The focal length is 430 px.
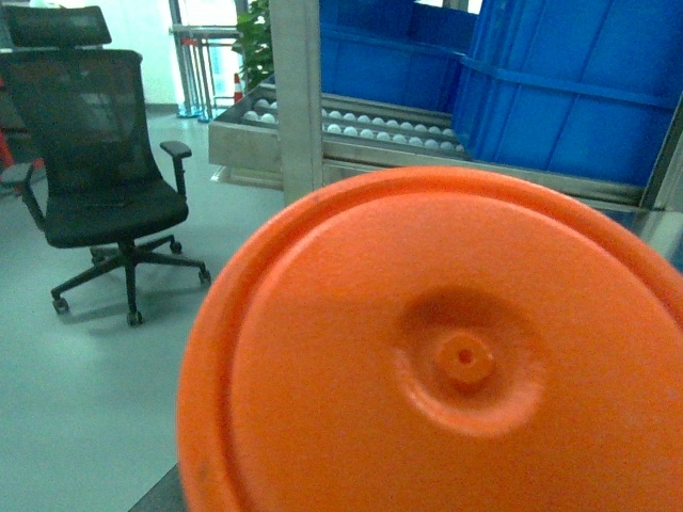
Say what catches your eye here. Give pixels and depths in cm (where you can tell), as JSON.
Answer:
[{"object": "capacitor", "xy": [448, 352], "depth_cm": 7.3}, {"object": "black mesh chair", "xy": [102, 161]}]

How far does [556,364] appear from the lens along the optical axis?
71 millimetres

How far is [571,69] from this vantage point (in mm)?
707

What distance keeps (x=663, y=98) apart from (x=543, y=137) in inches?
7.40

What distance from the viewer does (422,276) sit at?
0.251ft

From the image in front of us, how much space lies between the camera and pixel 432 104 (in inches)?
46.97

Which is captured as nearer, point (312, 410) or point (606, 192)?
point (312, 410)

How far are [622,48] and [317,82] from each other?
1.636 ft

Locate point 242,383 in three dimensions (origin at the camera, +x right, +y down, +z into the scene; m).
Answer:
(-0.018, 0.020, 0.071)

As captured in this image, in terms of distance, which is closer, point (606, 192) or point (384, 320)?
point (384, 320)

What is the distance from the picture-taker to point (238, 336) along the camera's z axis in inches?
2.91

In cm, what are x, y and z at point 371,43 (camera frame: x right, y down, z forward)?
(5.6, -55.0, 105.6)

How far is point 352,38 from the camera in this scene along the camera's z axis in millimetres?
1032

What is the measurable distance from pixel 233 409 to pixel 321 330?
0.019 metres

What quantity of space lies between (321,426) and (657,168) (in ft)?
2.780

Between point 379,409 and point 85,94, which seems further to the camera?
point 85,94

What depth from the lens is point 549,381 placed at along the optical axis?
0.070 metres

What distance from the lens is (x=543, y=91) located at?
2.363ft
